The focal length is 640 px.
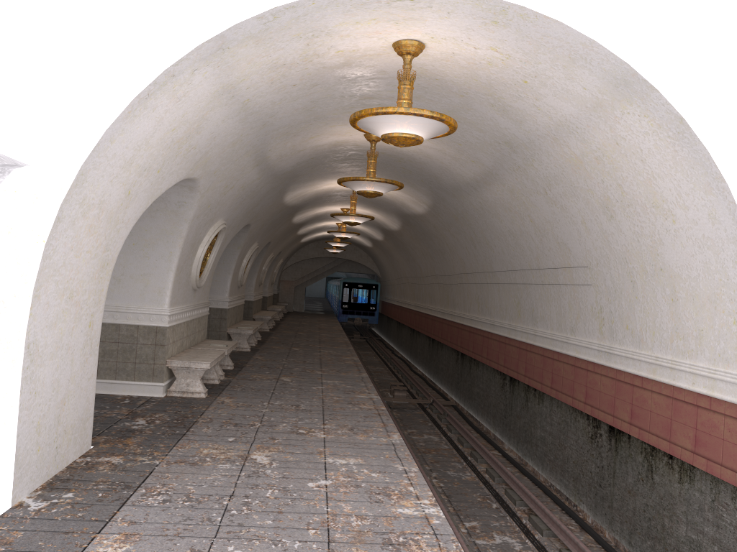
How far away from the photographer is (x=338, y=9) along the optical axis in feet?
16.6

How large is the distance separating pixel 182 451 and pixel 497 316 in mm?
7630

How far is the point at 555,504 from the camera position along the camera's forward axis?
859cm

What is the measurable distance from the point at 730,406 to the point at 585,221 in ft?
9.39

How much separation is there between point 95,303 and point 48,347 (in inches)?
38.3

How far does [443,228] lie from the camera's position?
14.5 meters

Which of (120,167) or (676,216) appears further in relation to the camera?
(676,216)

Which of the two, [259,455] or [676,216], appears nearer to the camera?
[676,216]

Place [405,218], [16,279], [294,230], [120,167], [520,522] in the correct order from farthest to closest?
1. [294,230]
2. [405,218]
3. [520,522]
4. [16,279]
5. [120,167]

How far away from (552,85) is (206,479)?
184 inches

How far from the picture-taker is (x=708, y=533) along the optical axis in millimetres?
5747

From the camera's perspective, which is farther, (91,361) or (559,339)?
(559,339)

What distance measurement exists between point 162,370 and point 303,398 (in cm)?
205

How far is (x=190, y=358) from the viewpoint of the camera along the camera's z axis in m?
9.25

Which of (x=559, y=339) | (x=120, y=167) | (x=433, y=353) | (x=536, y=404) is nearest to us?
(x=120, y=167)

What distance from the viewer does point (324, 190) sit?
15001 mm

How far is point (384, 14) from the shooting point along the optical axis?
5.28 meters

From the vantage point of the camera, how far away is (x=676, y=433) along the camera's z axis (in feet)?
20.3

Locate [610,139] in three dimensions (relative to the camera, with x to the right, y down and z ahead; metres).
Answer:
(2.28, -1.29, 6.00)

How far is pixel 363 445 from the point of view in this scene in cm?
695

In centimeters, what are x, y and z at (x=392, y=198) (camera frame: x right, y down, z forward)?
(58, -186, 1535)

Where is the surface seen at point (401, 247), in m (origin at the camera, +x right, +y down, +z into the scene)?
(1.13, -0.98, 22.00)

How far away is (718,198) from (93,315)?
548 cm
